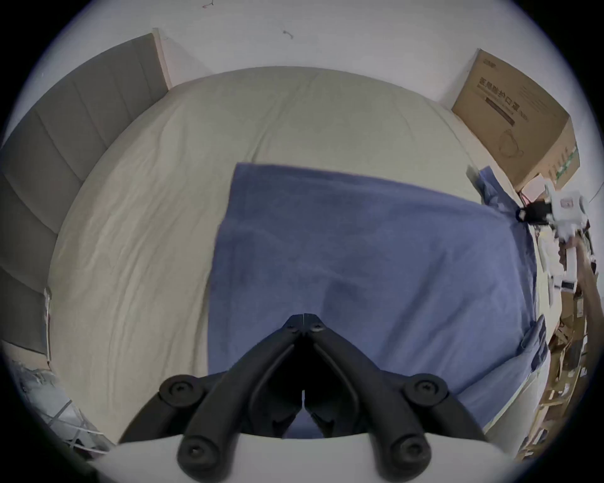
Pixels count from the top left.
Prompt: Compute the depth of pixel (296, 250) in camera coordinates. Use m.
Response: 0.170

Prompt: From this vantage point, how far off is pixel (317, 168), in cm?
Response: 21.9

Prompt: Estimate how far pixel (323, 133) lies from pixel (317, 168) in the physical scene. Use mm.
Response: 94

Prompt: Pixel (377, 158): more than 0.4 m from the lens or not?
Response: no

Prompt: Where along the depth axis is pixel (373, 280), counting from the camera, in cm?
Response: 16.3

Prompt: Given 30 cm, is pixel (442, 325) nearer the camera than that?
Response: yes

